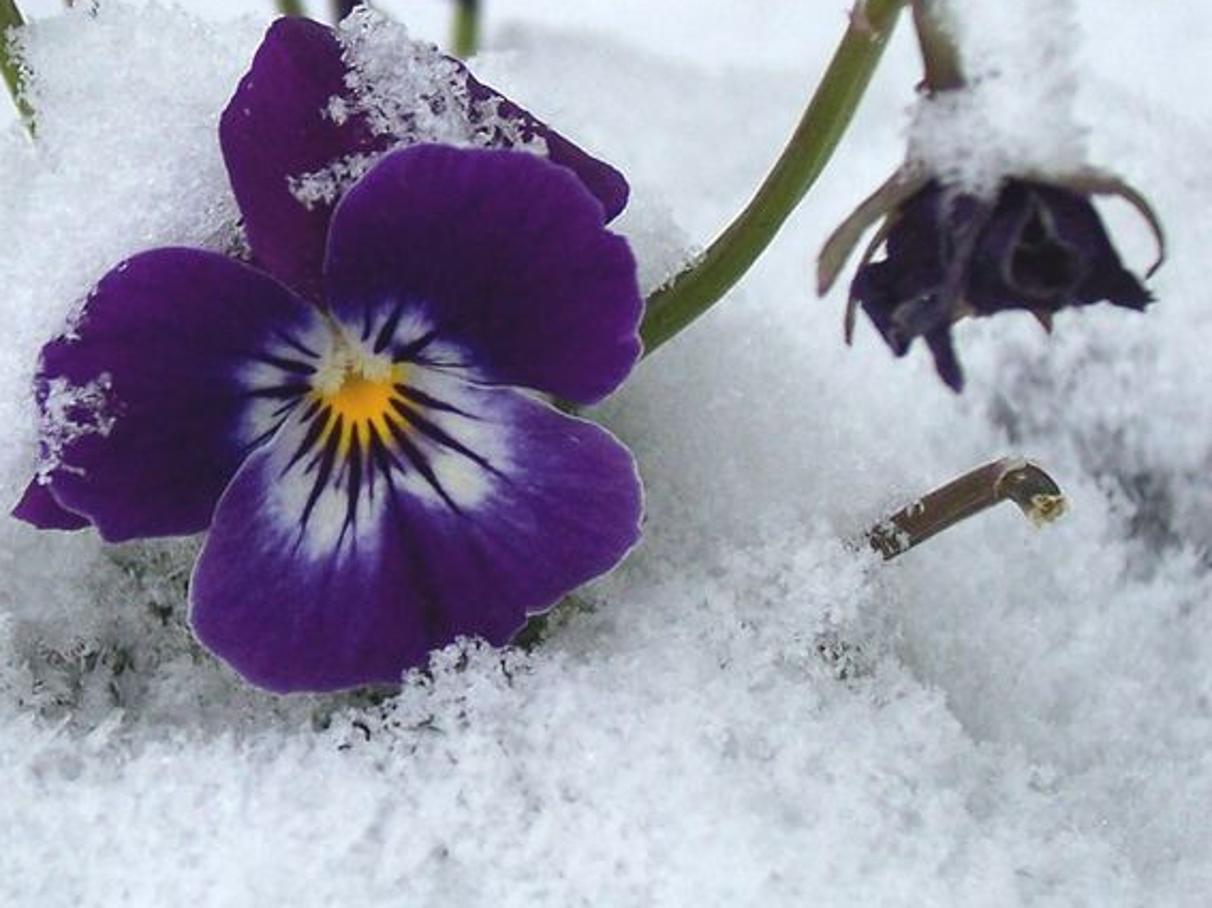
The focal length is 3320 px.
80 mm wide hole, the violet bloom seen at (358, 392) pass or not yes
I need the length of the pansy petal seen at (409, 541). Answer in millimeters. about 29 mm
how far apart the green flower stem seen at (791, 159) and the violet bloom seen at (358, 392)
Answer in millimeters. about 32 mm
